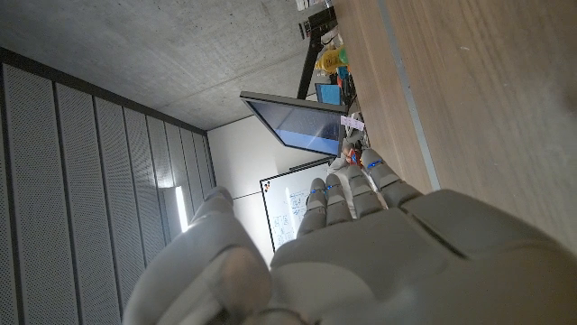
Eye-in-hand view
The camera sees the point at (144,245) at a depth of five feet.
The point at (356,32) lies at a distance from the tabletop at (486,98) of about one foot.
Measured from the camera, the point at (300,191) is seven feet away.
The distance separating the point at (285,210) and the point at (132,137) is roughly five feet.
The point at (132,137) appears at a camera distance of five feet.
The estimated distance from the point at (300,191) to the point at (518,112) is seven feet.
The point at (123,171) appears at a camera distance of five feet.
The vector from the point at (123,171) to the point at (144,245) has a length of two feet.
